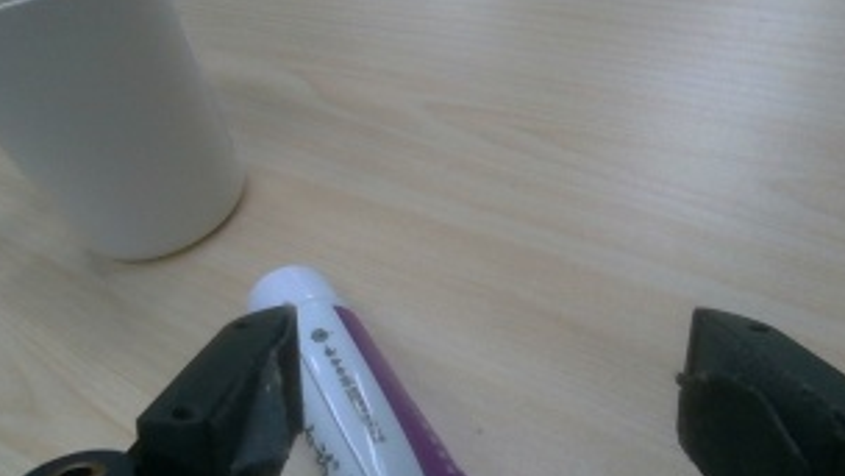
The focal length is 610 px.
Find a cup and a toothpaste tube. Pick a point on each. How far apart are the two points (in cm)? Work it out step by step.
Cup: at (76, 101), depth ≈ 17.9 cm
Toothpaste tube: at (404, 457), depth ≈ 13.6 cm
Difference across the image ≈ 13.8 cm
Depth difference = 17.9 - 13.6 = 4.3 cm
Distance = √(difference across the image² + depth difference²) = √(13.8² + 4.3²) = 14.5 cm
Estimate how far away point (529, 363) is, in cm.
18.3
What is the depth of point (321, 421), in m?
0.14
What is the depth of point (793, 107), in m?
0.24
